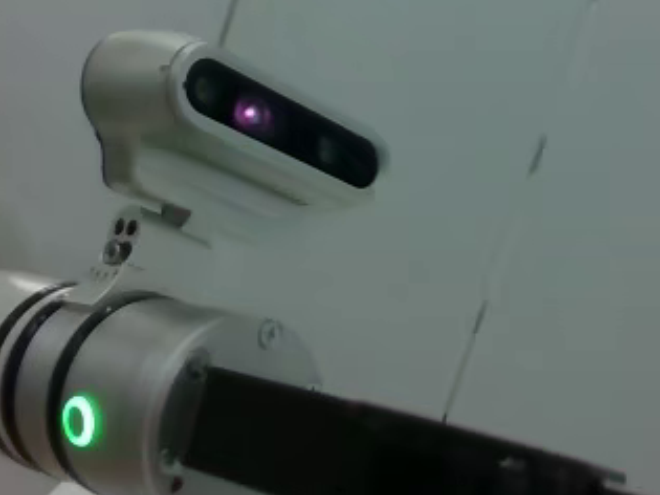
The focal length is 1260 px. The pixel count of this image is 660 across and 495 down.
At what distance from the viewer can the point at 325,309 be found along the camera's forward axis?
135.2cm

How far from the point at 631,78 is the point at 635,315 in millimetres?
239

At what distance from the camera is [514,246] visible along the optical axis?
4.236 ft

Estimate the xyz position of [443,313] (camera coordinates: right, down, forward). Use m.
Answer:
(0.118, 0.069, 1.320)

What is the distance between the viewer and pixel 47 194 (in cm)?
140.4

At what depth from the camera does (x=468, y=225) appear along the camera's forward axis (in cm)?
130.1

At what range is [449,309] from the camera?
131.8cm

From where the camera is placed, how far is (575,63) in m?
1.251

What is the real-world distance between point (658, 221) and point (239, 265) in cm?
44.4

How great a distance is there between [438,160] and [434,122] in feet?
0.129

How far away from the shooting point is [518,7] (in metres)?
1.258

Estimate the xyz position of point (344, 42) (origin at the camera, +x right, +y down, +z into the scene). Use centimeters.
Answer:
(1.5, -21.2, 130.8)

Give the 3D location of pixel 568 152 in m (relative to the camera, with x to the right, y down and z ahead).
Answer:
(0.241, -0.096, 1.265)

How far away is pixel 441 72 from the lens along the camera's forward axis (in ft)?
4.222

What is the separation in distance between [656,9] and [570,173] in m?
0.183

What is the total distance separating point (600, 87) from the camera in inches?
49.13

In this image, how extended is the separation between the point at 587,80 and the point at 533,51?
0.205 ft
